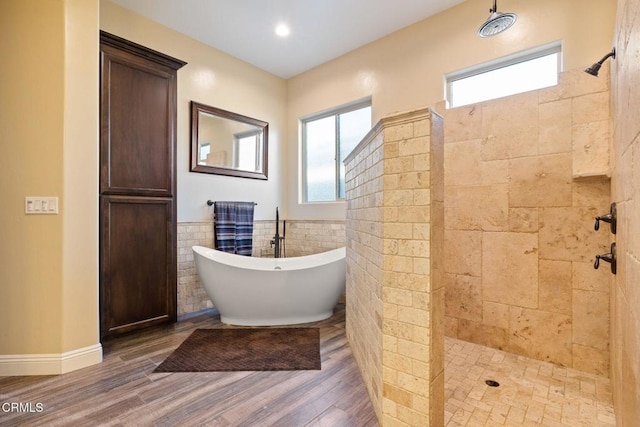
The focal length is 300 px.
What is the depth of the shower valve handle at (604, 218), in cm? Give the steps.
Opposite edges: (613, 202), (613, 234)
Real span ≈ 16.4 cm
Span in pixels = 234 − 202 = 32 px
Depth = focal length × real span / span in pixels = 300 × 16.4 / 32 = 153.8 cm
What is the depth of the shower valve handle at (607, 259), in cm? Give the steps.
Opposite edges: (613, 242), (613, 274)
Real span ≈ 16.0 cm
Span in pixels = 274 − 242 = 32 px
Depth = focal length × real span / span in pixels = 300 × 16.0 / 32 = 150.0 cm
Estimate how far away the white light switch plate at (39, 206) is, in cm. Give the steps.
Opposite edges: (24, 205), (58, 205)
Real span ≈ 22.7 cm
Span in pixels = 58 − 24 = 34 px
Depth = focal length × real span / span in pixels = 300 × 22.7 / 34 = 200.3 cm
